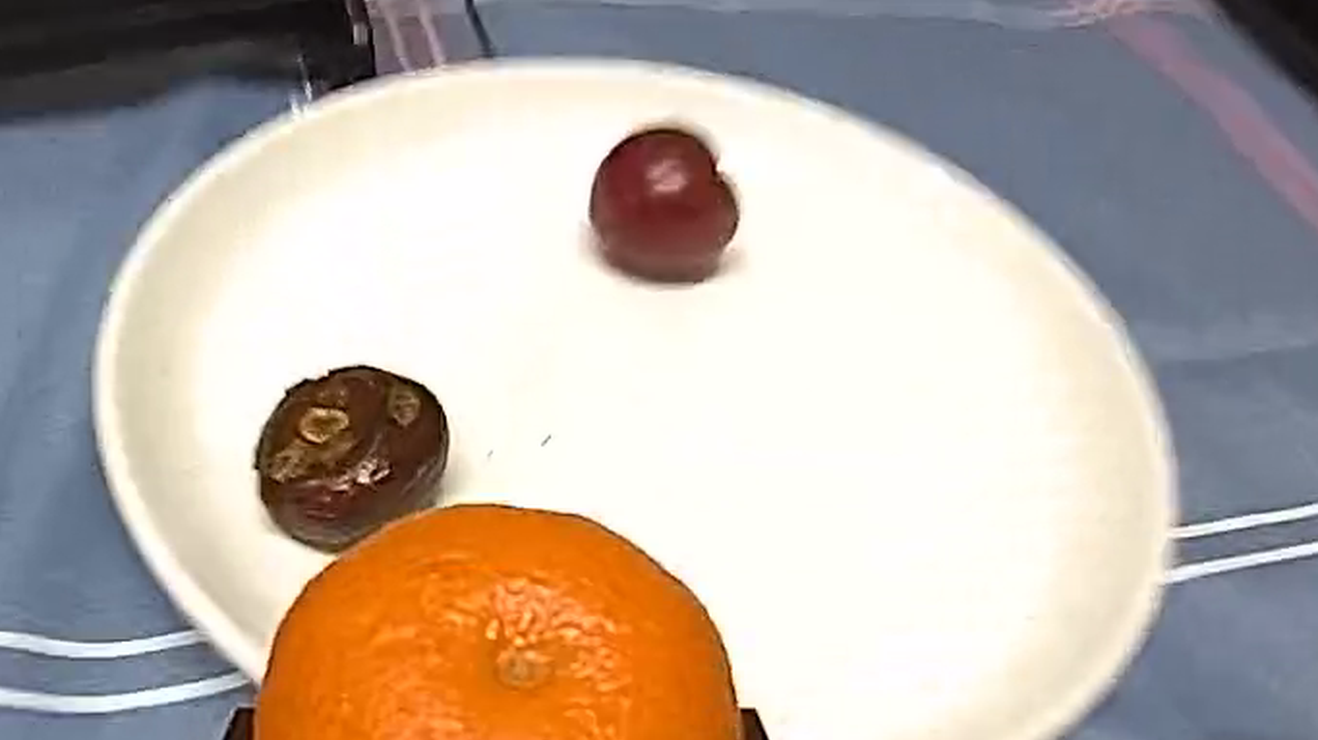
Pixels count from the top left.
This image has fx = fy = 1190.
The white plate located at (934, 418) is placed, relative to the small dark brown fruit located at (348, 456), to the right in this shot.
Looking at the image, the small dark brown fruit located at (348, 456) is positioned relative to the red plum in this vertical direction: down.
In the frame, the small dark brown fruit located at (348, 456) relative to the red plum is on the left.
